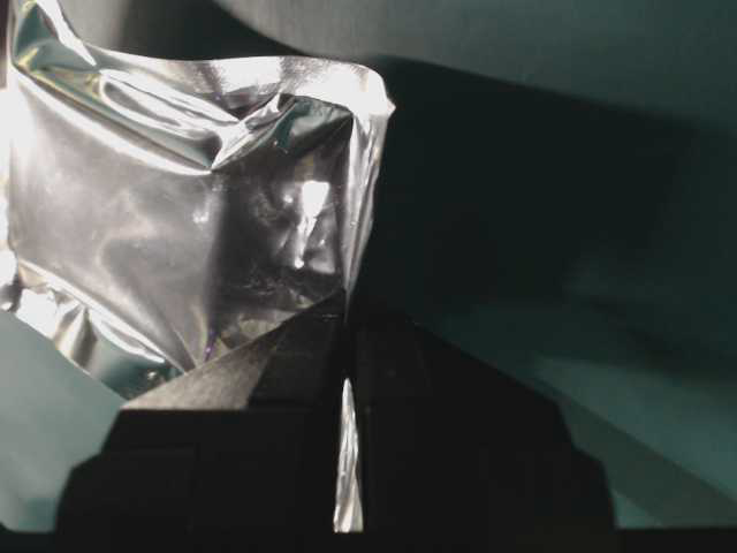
- Range to the bag @ column 174, row 206, in mm?
- The photo places the bag @ column 174, row 206 at a depth of 191 mm.
- From where this photo was taken, how far away is the spot at pixel column 127, row 294, in mm?
- Measured from the camera, the spot at pixel column 127, row 294 is 211 mm away.
- Depth to the spot at pixel column 578, row 141, please. Measure in mm.
- The estimated depth of the spot at pixel column 578, row 141 from the camera is 131 mm.
